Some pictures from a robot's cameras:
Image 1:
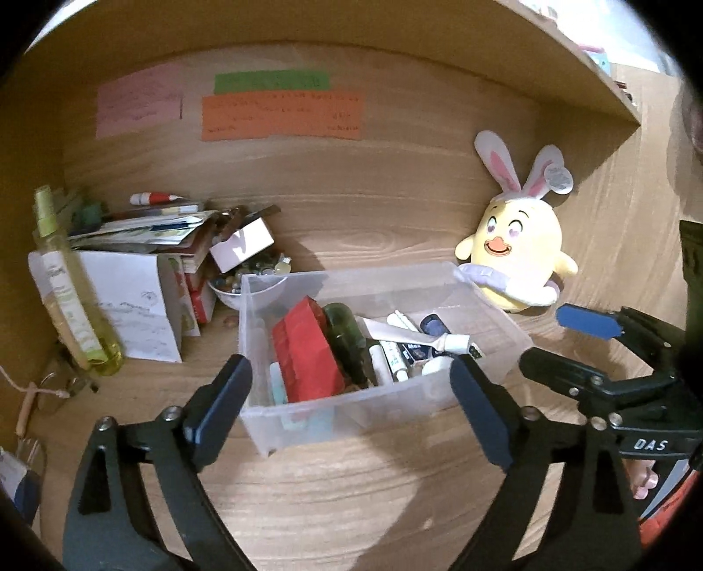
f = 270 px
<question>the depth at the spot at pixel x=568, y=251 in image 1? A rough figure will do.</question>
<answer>about 0.33 metres</answer>
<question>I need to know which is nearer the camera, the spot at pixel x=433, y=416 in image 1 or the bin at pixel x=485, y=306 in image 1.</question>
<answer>the spot at pixel x=433, y=416 in image 1</answer>
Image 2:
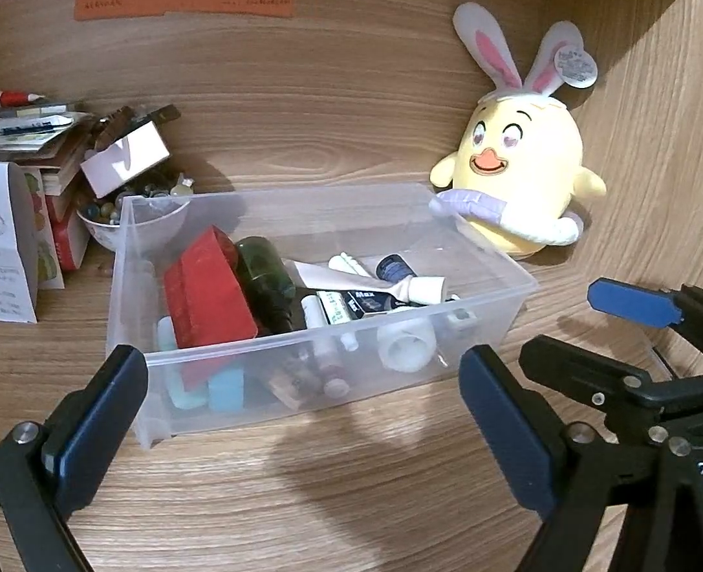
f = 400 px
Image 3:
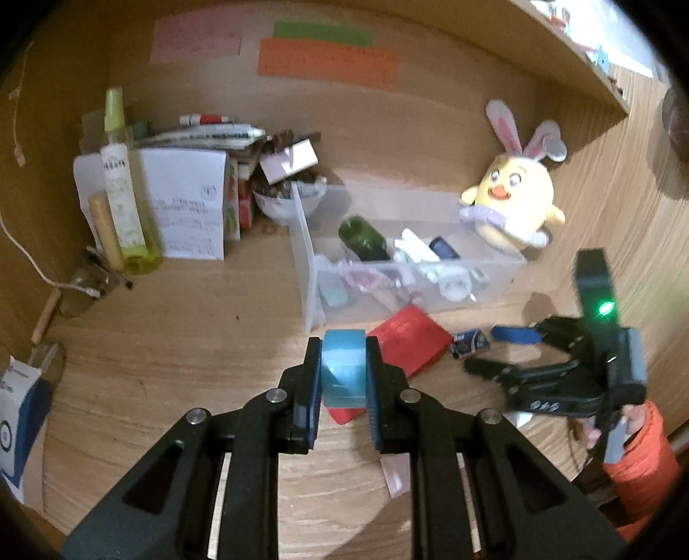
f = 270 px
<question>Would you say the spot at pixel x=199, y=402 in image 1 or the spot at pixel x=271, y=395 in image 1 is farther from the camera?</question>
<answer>the spot at pixel x=271, y=395 in image 1</answer>
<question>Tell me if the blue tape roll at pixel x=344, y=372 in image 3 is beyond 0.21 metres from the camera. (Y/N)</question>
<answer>N</answer>
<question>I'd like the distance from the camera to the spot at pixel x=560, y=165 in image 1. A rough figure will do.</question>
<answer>about 0.30 metres</answer>
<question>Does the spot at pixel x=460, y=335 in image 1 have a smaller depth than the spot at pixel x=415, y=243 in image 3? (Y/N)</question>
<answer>Y</answer>
